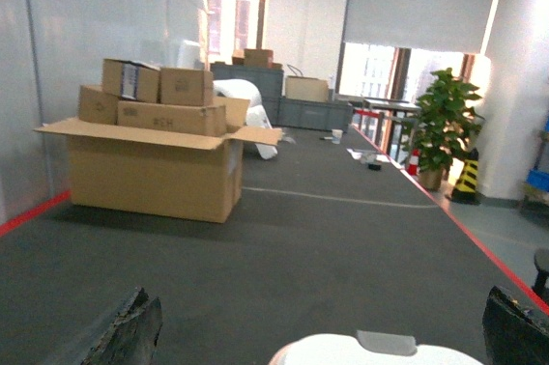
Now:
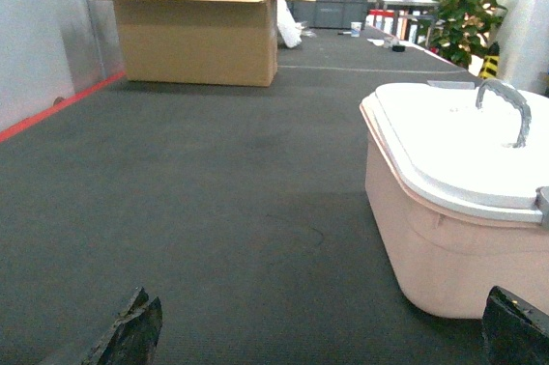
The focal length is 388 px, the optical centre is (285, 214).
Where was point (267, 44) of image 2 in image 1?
[223, 182]
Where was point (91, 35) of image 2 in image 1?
[40, 153]
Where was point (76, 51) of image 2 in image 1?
[16, 176]
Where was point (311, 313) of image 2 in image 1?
out of view
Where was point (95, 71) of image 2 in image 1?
[38, 193]
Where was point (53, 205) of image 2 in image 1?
out of view
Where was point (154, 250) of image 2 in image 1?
out of view
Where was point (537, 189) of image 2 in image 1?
out of view
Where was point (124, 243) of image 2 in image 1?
out of view
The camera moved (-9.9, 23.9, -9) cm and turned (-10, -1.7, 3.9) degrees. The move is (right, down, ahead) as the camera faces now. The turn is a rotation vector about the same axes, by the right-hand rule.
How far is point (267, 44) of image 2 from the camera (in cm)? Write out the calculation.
In image 1: (223, 182)
Lens distortion: small
Without the rotation = (223, 182) rotated by (10, 1.7, -3.9) degrees = (229, 117)
Disparity in y = 117 − 44 = 73 px
Pixels from centre = 117 − 214 = -97 px
Depth = (focal length × move down − pixels from centre × move ahead) / disparity = (388 × 23.9 − (-97) × (-9)) / 73 = (9273.2 − 873) / 73 = 8400.2 / 73 = 115.1 cm
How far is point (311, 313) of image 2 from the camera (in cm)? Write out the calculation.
In image 1: out of view, so can't triangulate
Depth ≈ 38.9 cm
